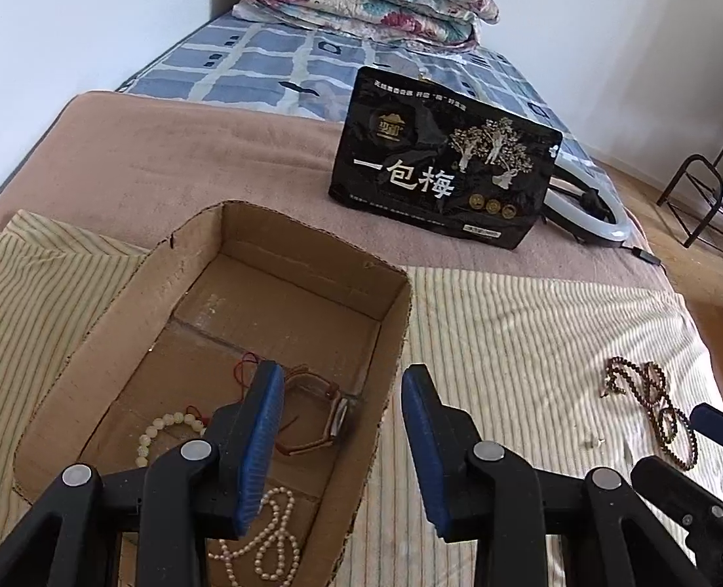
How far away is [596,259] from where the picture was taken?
0.509 meters

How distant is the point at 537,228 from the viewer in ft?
1.685

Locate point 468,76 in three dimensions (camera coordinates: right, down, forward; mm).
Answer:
(299, -582, 954)

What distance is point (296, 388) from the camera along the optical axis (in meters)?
0.279

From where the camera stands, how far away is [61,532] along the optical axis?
4.9cm

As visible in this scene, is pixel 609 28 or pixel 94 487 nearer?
pixel 94 487

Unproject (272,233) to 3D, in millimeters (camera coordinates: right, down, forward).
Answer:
(-70, -47, 313)

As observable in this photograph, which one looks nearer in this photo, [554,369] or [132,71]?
[554,369]

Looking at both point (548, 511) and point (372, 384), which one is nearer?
point (548, 511)

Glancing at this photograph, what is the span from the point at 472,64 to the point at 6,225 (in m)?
1.254

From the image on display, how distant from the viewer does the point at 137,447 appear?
21.9cm

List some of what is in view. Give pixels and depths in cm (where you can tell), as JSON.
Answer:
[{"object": "brown strap", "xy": [319, 409], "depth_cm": 27.4}, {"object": "pale bead bracelet", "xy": [162, 432]}, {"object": "white pearl strand", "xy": [267, 547]}]

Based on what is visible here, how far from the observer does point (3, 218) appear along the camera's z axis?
0.952 feet

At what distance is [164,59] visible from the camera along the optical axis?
640mm

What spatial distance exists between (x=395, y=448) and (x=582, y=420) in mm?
190

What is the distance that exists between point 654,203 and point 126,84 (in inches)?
87.66

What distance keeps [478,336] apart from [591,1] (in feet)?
5.573

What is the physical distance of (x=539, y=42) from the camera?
4.373ft
